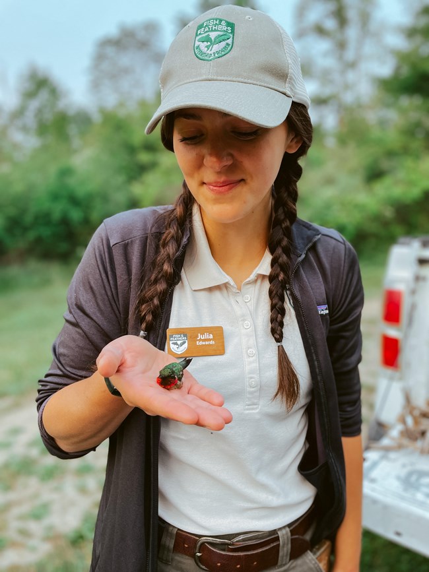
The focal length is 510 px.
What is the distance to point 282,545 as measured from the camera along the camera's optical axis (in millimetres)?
1403

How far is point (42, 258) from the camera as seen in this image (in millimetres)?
16594

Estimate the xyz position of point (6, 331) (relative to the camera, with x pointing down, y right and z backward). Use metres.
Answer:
(0.86, -3.95, -9.75)

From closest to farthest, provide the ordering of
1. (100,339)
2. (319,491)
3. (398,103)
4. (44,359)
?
1. (100,339)
2. (319,491)
3. (44,359)
4. (398,103)

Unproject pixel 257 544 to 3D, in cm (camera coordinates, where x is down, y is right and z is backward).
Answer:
(68, 11, -136)

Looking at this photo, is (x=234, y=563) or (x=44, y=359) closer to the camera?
(x=234, y=563)

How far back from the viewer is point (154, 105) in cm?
2008

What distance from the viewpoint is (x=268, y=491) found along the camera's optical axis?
1382 millimetres

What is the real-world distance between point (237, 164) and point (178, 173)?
15422mm

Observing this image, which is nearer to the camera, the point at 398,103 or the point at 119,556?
the point at 119,556

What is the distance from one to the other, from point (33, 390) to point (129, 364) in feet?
17.4

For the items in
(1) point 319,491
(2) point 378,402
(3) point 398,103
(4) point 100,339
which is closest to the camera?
(4) point 100,339

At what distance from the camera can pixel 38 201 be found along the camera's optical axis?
16.2 meters

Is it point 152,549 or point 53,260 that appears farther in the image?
point 53,260

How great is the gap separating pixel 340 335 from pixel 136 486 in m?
0.72

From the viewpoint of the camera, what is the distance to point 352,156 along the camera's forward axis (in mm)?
18156

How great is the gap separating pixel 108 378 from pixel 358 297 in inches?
31.8

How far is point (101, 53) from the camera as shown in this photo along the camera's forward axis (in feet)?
90.6

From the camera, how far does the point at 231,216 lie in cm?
129

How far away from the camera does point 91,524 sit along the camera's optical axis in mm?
3391

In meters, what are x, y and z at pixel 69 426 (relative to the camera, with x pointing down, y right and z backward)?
(0.34, -0.35, -1.23)

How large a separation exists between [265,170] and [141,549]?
101 cm
